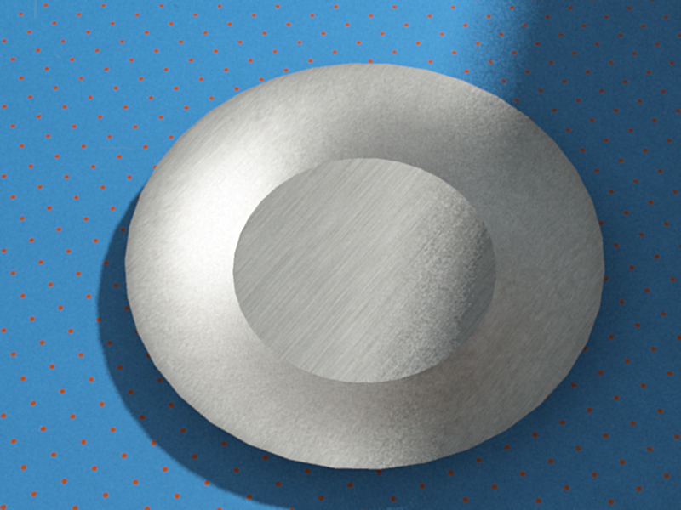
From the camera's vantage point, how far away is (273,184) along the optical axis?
20.33 inches

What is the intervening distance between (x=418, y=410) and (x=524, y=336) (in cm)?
4.4

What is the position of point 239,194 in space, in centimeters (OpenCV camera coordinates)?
(-3.5, -2.1, 51.1)

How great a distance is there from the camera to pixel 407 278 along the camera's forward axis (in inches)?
19.51

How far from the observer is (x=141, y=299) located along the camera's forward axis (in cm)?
48.1

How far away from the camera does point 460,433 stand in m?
0.454

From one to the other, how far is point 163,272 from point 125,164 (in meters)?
0.058

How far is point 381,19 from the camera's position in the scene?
56.2cm

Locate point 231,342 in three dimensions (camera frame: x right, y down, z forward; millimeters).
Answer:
(-36, 29, 478)

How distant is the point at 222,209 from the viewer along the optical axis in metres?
0.507

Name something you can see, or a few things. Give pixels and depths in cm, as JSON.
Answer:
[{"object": "plate", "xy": [364, 265], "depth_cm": 49.8}]

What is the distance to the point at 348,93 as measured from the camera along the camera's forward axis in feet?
1.730

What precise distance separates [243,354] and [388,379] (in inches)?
1.90

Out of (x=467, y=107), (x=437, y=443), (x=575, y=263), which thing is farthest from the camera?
(x=467, y=107)

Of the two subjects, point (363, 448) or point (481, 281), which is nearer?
point (363, 448)

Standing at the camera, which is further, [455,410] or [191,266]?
[191,266]

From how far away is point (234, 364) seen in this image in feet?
1.548

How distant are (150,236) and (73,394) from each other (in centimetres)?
5.9
